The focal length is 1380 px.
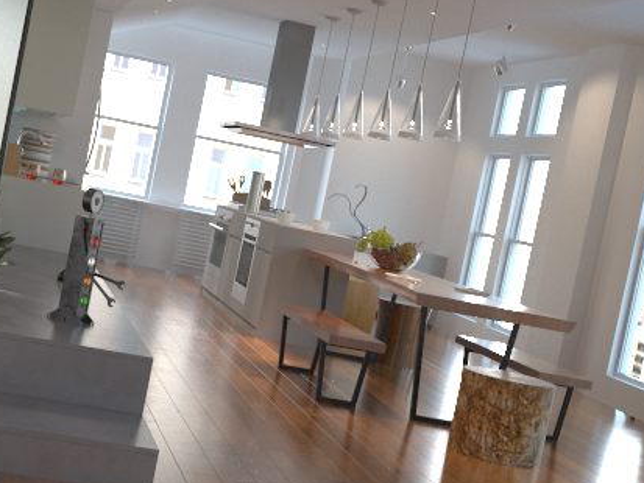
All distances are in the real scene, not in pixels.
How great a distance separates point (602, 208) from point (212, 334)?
131 inches

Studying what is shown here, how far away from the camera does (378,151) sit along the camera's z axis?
47.4 feet

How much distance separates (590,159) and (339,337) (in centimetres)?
440

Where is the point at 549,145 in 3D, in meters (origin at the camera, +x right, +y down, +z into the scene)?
(1.99, -0.84, 12.21)

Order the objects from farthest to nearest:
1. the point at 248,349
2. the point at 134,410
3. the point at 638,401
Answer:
the point at 638,401
the point at 248,349
the point at 134,410

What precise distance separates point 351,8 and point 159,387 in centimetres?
453

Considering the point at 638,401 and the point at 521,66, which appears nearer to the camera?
the point at 638,401

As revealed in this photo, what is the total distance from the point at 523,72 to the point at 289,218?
3.85 meters

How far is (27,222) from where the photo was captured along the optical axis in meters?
9.25

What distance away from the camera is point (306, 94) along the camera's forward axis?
14705mm

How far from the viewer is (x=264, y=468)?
5.39m

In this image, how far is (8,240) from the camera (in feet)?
20.1

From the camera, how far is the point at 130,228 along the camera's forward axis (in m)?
14.5

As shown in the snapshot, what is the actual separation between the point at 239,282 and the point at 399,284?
3.55 metres

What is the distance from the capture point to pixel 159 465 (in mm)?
5059

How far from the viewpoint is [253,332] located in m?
10.0

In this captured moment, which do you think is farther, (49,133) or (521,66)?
(521,66)

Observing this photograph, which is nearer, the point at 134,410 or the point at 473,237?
the point at 134,410

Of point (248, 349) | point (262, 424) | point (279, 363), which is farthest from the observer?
point (248, 349)

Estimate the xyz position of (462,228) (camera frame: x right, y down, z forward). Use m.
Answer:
(1.41, -0.13, 14.02)

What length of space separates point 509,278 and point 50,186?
502cm

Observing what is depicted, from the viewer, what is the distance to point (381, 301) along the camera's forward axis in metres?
9.97

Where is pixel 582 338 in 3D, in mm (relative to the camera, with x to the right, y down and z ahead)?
(2020, 759, 10803)
